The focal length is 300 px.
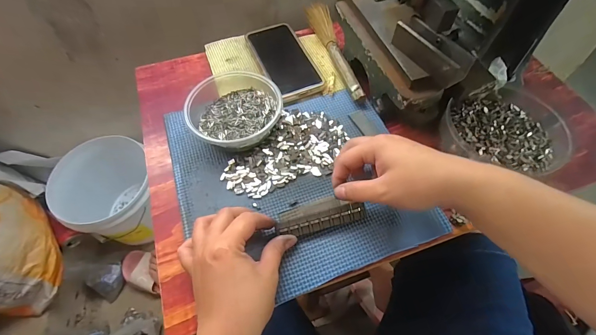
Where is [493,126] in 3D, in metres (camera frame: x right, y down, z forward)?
(0.248, -0.051, 0.381)

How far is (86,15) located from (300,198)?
587mm

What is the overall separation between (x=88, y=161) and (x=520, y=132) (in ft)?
3.550

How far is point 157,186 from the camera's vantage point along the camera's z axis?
36.4 centimetres

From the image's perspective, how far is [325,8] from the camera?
0.524 m

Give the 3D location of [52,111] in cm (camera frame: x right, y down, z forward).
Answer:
(-64.8, -14.7, 79.0)

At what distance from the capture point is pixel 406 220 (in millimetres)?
330

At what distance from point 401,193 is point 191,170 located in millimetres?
247

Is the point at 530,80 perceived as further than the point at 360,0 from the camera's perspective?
Yes

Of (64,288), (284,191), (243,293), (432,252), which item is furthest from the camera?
(64,288)

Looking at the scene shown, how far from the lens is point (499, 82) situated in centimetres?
39.4

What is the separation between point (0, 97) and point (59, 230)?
1.161 feet

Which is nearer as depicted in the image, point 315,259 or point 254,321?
point 254,321

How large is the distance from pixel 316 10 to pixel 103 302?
100.2cm

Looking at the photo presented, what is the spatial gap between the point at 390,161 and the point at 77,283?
3.275 feet

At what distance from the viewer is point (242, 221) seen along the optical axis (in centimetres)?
27.5

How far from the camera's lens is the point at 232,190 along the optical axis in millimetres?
353

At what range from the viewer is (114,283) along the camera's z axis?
2.932 ft

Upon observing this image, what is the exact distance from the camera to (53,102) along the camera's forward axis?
2.526 ft

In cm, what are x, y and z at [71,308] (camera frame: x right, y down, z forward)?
(-63.4, 39.4, 83.9)

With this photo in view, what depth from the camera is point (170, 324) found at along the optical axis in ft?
0.947

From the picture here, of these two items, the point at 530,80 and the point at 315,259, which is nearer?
the point at 315,259

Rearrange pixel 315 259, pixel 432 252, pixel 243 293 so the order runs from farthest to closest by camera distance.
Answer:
1. pixel 432 252
2. pixel 315 259
3. pixel 243 293
